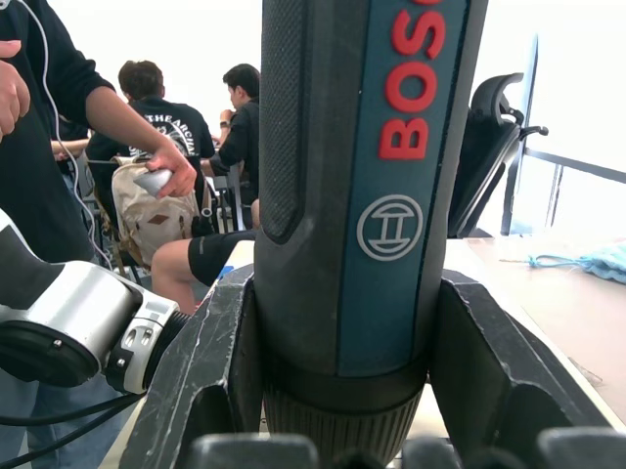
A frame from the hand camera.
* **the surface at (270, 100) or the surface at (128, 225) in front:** The surface at (270, 100).
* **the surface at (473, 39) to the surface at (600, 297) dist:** 555 mm.
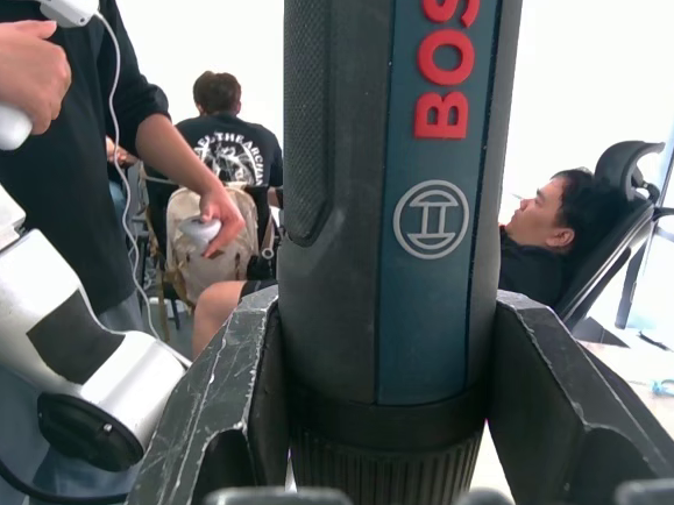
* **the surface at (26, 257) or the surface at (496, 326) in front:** The surface at (496, 326).
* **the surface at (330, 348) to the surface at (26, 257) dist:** 266 mm.
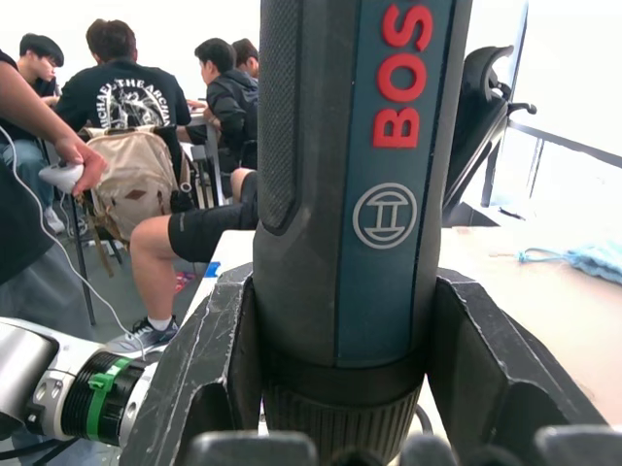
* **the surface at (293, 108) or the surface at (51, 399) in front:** The surface at (293, 108).
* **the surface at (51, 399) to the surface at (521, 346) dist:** 282 mm.
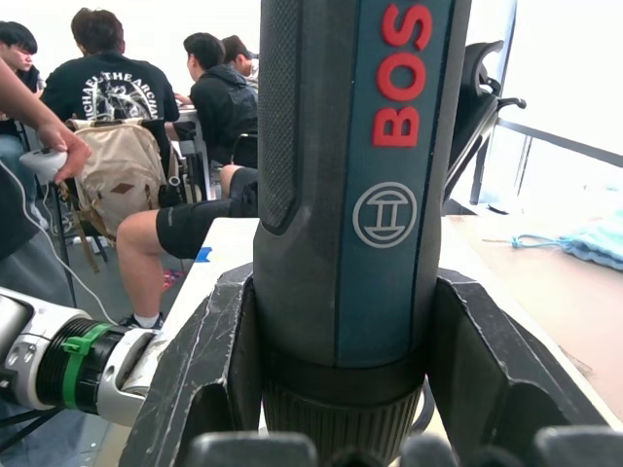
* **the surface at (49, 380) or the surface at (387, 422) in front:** The surface at (387, 422).
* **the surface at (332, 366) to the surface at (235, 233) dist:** 541 mm.
